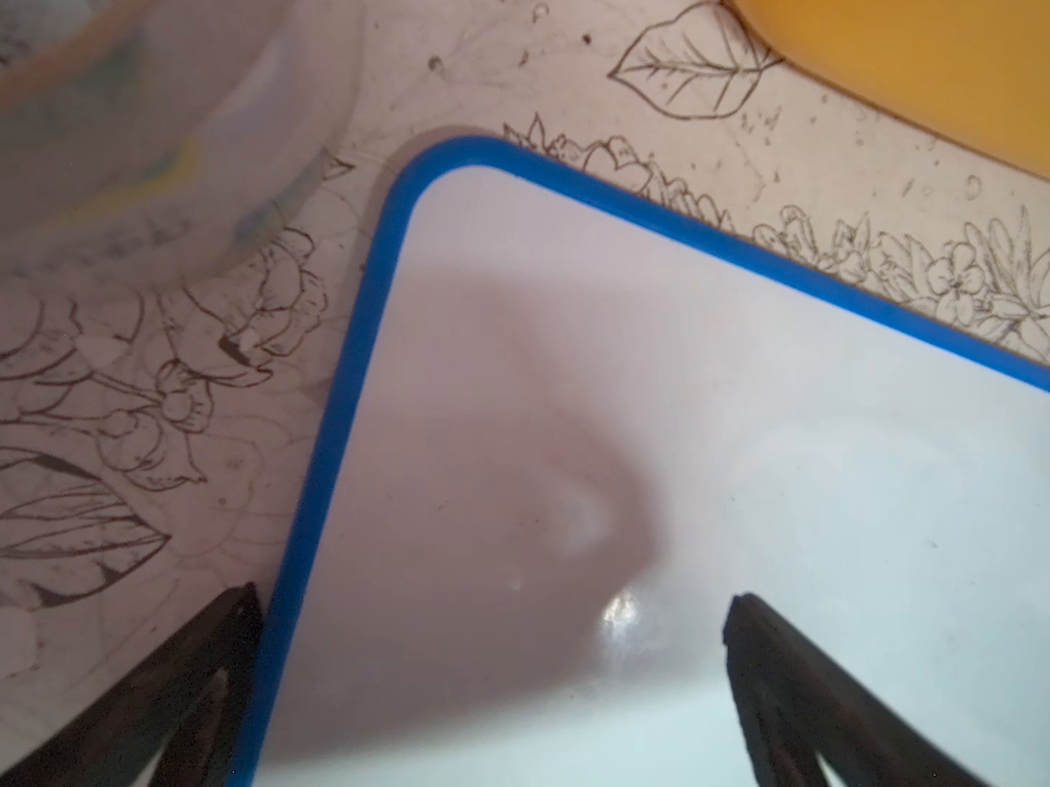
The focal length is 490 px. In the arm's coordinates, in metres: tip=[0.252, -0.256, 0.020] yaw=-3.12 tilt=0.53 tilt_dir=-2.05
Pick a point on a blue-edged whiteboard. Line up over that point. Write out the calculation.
Blue-edged whiteboard: pixel (636, 424)
Spot straight below the gripper: (480, 587)
Gap right in the picture ≈ 0.038 m
Gap up in the picture ≈ 0.032 m
Picture right, in the arm's axes = (cos(yaw), sin(yaw)) = (cos(-3.12), sin(-3.12)) = (-1.000, -0.022)
Picture up, in the arm's axes = (-sin(yaw), cos(yaw)) = (0.022, -1.000)
Move = gap right · picture right + gap up · picture up = 0.038 · (-1.000, -0.022) + 0.032 · (0.022, -1.000) = (-0.037, -0.033) m
New position = tip + move = (0.252, -0.256) + (-0.037, -0.033) = (0.215, -0.289) m
Length of the move = √((-0.037)² + (-0.033)²) = 0.050 m
Lined up already (within 0.02 m)? 0.050 ≥ 0.02, so no
